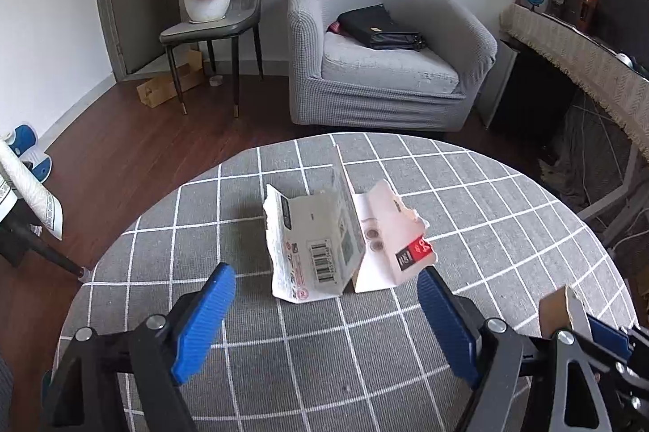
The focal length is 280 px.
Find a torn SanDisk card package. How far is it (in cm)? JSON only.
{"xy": [332, 238], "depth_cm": 16.9}
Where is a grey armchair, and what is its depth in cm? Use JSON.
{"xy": [342, 83], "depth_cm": 82.3}
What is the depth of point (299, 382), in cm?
11.3
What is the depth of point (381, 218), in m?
0.180
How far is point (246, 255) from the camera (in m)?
0.160
